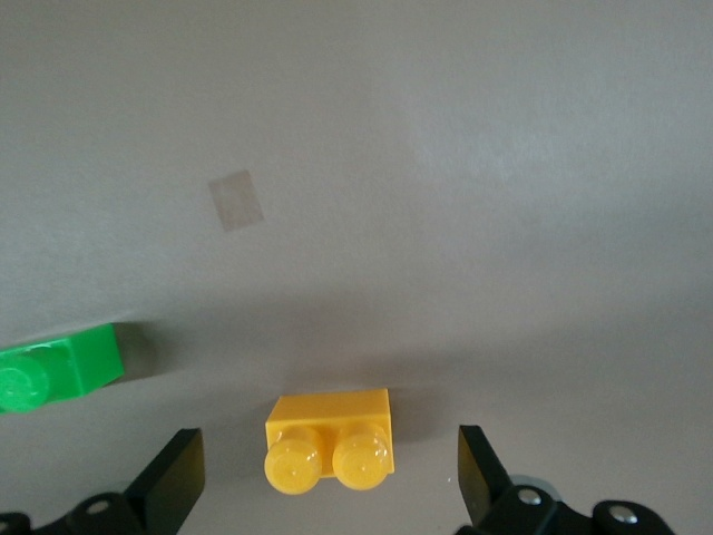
Tell me how far into the scene the green brick at pixel 58,368 sits, measured from the camera. I need it in inches.
Maybe 8.0 inches.
Does the TCP fall short of the yellow block at pixel 330,444 after 3 inches along its heading?
nope
How much do I need to move up or down, in my own frame, to center the gripper on the green brick at pixel 58,368, in inches?
It's 0.5 inches up.
pointing line of jaws within 2 inches of the yellow block at pixel 330,444
yep
Is the green brick at pixel 58,368 sitting left or right of the fingertips?
I'd say left.
